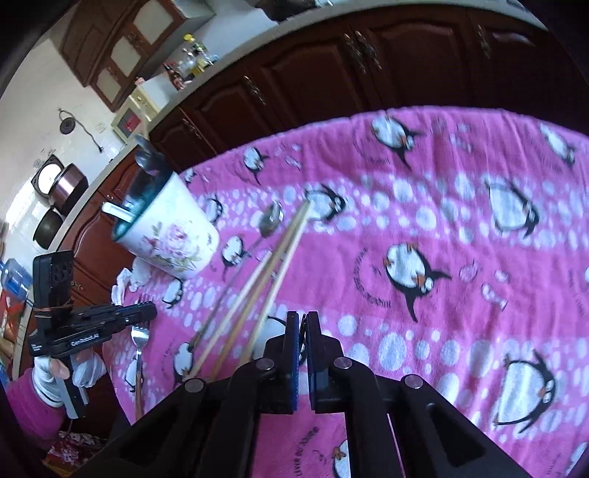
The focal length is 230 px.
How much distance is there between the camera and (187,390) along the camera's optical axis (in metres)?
0.059

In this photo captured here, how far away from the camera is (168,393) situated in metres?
0.184

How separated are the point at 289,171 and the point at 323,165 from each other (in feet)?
0.151

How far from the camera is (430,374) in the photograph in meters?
0.107

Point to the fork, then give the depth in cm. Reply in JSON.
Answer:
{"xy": [139, 352], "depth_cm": 24.4}

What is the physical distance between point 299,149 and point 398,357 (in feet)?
0.796

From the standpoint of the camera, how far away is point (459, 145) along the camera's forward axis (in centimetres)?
14.9

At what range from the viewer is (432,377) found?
0.344ft

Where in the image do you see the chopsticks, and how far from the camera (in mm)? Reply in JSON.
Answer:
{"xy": [257, 290], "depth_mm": 209}

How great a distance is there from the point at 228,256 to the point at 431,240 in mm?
215

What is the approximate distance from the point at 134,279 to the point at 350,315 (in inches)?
15.07

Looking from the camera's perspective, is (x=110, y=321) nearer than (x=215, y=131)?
Yes

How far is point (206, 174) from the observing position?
14.39 inches

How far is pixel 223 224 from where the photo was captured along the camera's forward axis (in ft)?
1.030

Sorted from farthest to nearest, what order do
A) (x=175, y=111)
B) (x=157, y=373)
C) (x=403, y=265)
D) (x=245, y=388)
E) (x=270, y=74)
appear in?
(x=175, y=111) → (x=270, y=74) → (x=157, y=373) → (x=403, y=265) → (x=245, y=388)

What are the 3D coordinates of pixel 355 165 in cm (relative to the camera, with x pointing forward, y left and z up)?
(21.6, -6.0, 9.9)

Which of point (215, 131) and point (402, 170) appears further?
point (215, 131)

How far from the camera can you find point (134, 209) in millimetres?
265

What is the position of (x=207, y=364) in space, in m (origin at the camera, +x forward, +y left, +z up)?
(0.187, 0.085, -0.097)
